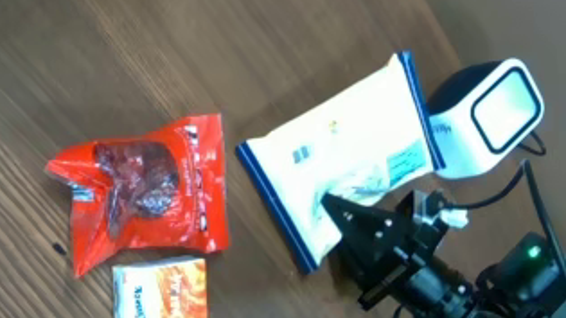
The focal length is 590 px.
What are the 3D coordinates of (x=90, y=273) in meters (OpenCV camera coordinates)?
(-0.147, 0.088, 0.431)

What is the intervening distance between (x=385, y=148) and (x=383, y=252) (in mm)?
124

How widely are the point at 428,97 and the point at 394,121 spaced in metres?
0.11

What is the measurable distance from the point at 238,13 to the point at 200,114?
0.11 m

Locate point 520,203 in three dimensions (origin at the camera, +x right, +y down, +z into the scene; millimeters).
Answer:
(303, 58, 833)

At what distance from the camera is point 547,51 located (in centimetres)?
72.7

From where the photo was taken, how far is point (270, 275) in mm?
547

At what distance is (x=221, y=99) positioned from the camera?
1.721 feet

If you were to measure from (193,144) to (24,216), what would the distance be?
0.474 feet

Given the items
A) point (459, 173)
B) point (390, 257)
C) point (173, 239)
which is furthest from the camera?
point (459, 173)

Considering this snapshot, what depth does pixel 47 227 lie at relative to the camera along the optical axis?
409 mm

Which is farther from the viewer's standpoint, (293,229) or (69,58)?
(293,229)

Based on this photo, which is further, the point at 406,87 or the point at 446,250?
the point at 446,250

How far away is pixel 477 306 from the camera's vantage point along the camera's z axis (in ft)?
1.78

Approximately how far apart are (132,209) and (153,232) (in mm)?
33

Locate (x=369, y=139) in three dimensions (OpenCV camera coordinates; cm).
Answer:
(8.3, -2.0, 61.0)

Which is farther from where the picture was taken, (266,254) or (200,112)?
(266,254)

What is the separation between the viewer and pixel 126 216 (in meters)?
0.41

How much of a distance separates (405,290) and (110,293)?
0.853 ft

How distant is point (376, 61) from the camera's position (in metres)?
0.67

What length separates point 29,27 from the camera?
40.8 centimetres

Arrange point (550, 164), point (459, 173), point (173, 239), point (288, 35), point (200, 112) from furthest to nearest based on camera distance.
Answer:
1. point (550, 164)
2. point (459, 173)
3. point (288, 35)
4. point (200, 112)
5. point (173, 239)

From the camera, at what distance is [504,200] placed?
0.81 meters
